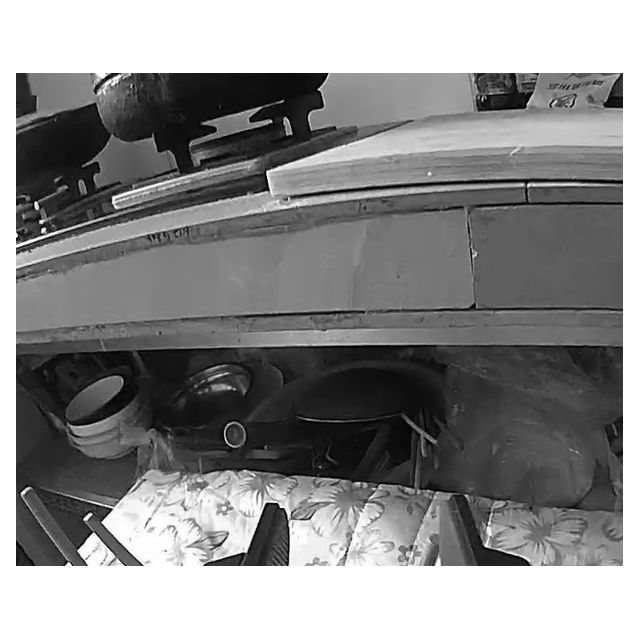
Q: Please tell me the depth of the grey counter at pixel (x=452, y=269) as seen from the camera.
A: approx. 277 millimetres
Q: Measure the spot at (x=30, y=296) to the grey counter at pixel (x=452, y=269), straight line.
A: approx. 379 millimetres
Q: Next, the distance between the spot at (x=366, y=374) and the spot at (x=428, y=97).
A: approx. 441 millimetres
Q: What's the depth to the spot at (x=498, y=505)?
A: approx. 391 millimetres
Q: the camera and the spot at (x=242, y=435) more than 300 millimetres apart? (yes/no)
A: yes
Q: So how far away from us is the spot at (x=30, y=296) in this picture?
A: approx. 440 millimetres
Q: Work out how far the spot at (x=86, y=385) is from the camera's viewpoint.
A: approx. 1005 millimetres
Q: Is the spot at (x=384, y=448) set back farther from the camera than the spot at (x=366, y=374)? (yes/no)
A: no
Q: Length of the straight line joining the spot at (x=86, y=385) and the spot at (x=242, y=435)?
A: approx. 622 millimetres
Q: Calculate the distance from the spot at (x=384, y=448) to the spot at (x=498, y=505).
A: approx. 205 millimetres
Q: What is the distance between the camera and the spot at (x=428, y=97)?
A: approx. 760 millimetres
